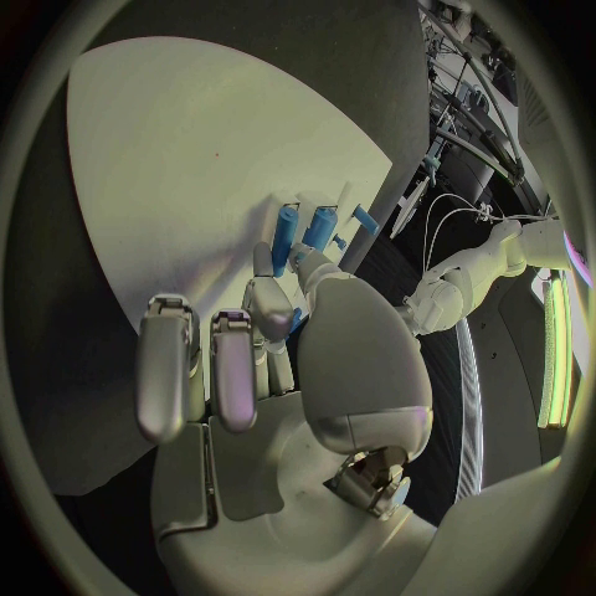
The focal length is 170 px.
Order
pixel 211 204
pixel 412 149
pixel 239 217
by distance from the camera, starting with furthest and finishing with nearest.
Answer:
pixel 412 149, pixel 239 217, pixel 211 204

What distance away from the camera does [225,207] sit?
0.296ft

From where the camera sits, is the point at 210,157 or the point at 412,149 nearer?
the point at 210,157

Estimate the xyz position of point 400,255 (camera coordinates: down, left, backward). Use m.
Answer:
(-0.535, -1.671, -2.269)

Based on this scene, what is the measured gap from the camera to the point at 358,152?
148mm

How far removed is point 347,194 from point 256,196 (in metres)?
0.13

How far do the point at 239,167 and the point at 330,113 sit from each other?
0.08 metres

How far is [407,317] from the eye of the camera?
30.3cm

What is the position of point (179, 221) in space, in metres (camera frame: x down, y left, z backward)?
(-0.032, 0.060, -0.073)

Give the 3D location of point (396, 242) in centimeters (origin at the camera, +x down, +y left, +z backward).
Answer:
(-69.3, -161.8, -227.7)

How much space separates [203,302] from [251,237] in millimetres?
58

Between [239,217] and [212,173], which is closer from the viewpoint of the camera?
[212,173]

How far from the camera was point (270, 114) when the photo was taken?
7.0cm

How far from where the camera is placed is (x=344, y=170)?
0.503 feet

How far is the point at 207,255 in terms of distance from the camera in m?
0.10

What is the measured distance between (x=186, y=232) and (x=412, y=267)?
115.20 inches

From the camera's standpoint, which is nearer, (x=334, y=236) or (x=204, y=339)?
(x=204, y=339)

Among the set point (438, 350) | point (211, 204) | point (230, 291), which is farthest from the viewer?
point (438, 350)

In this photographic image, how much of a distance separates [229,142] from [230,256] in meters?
0.07

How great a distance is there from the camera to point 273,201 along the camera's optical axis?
0.373 ft

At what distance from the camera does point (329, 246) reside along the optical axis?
246 millimetres

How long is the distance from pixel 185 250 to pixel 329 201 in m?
0.12

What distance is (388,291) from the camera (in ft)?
5.30
